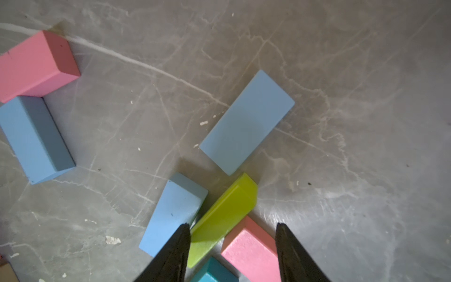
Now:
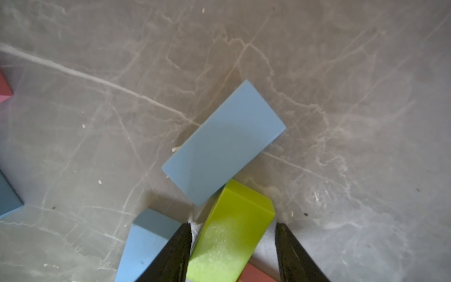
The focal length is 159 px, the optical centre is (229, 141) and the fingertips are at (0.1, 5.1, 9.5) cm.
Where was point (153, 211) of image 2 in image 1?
[181, 175]
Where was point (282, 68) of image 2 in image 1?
[293, 60]
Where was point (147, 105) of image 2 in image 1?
[183, 87]
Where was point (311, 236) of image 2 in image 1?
[313, 204]
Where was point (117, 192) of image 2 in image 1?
[152, 158]
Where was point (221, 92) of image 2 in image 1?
[242, 78]
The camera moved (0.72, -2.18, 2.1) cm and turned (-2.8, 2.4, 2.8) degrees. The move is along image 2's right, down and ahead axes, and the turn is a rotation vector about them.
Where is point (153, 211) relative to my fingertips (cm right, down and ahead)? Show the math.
Same point in image 1: (181, 175)
Lens distortion: small
With the camera's turn undone = (181, 175) rotated by (2.8, -2.4, -2.8) degrees = (176, 170)
Shift in y = 170 - 211 = -41 px
Pixels from centre = 170 - 141 = 29 px
Depth = (focal length * move down - pixels from centre * move ahead) / shift = (159 * (-2.18) - 29 * 2.1) / (-41) = (-346.62 - 60.9) / (-41) = -407.52 / (-41) = 9.9 cm
Right of the camera ~ -4.8 cm
Down from the camera ~ 4.1 cm
From the fingertips = (right, down, depth) - fingertips = (-4.8, 4.1, 9.9) - (0.1, 5.1, 9.5) = (-4.9, -1.0, 0.4) cm
Between the fingers? maybe
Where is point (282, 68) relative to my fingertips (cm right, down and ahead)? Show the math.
Same point in image 1: (293, 60)
Lens distortion: small, but non-square pixels can throw off triangulation
Depth ~ 8.4 cm
Right of the camera ~ 2.8 cm
Down from the camera ~ -3.6 cm
From the fingertips = (right, down, depth) - fingertips = (2.8, -3.6, 8.4) - (0.1, 5.1, 9.5) = (2.7, -8.7, -1.1) cm
Between the fingers? no
